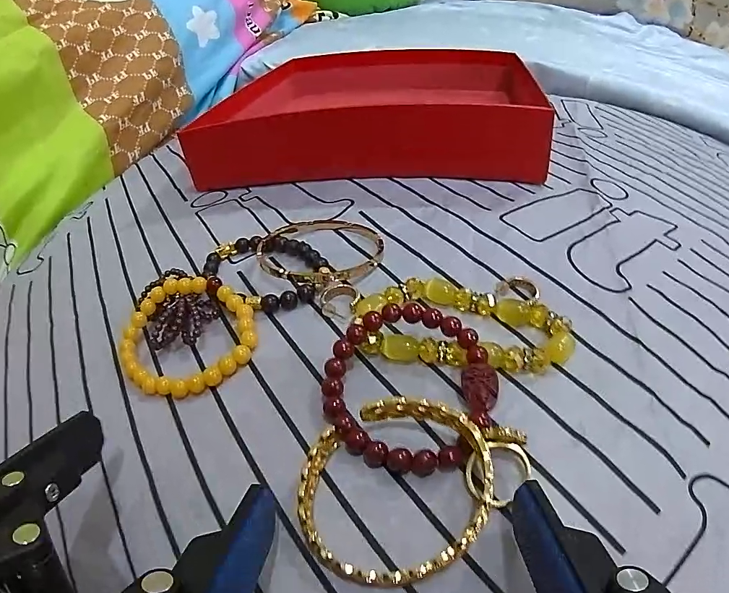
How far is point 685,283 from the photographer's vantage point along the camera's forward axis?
17.7cm

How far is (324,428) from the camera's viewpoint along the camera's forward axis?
5.67 inches

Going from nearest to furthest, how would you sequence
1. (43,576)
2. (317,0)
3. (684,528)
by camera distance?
(43,576) → (684,528) → (317,0)

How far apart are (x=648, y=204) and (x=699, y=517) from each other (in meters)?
0.20

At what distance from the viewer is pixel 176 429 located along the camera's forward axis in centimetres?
15.0

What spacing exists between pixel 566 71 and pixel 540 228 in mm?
309

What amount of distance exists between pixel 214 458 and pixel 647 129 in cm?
43.8

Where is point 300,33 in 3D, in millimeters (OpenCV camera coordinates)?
(-115, -467, 685)

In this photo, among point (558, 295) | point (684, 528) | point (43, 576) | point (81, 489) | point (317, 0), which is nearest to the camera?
point (43, 576)

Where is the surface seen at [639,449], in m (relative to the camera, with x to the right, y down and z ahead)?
(0.090, 0.046, 0.120)

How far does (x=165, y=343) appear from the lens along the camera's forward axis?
18.3cm

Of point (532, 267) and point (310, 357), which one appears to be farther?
point (532, 267)

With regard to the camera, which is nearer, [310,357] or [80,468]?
[80,468]

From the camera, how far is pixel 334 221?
9.26 inches

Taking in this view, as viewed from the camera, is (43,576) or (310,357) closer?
(43,576)

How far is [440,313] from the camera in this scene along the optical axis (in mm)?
164

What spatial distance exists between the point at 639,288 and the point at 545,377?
0.245ft

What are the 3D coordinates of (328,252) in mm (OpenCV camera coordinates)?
(-18, -22, 220)

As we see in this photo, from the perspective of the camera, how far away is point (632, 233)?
210 mm

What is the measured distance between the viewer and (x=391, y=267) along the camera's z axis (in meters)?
0.20

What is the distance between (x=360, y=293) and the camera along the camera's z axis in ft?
0.63

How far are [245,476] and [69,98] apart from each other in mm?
427

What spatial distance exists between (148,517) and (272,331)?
0.09 metres
